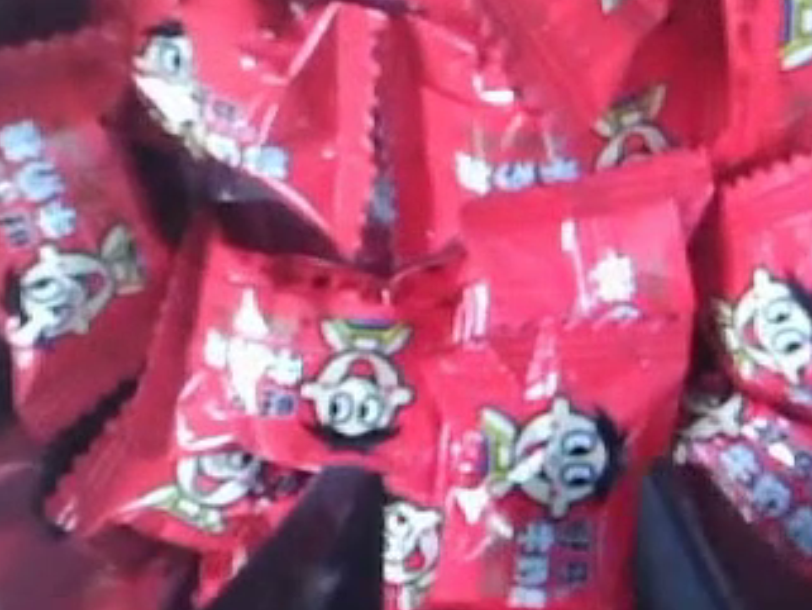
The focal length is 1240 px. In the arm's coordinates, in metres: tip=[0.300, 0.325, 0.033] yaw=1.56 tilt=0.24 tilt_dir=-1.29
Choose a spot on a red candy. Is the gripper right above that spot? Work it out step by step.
Red candy: pixel (11, 160)
Where the gripper would land: (545, 450)
Gap right in the image ≈ -0.064 m
Gap up in the image ≈ 0.025 m
Image right, in the arm's axes = (cos(yaw), sin(yaw)) = (cos(1.56), sin(1.56)) = (0.011, 1.000)
Image up, in the arm's axes = (-sin(yaw), cos(yaw)) = (-1.000, 0.011)
Move = gap right * image right + gap up * image up = -0.064 * (0.011, 1.000) + 0.025 * (-1.000, 0.011) = (-0.026, -0.064) m
New position = tip + move = (0.300, 0.325) + (-0.026, -0.064) = (0.274, 0.261) m
Length of the move = sqrt((-0.026)^2 + (-0.064)^2) = 0.069 m
Lined up (within 0.02 m)? 0.069 >= 0.02, so no
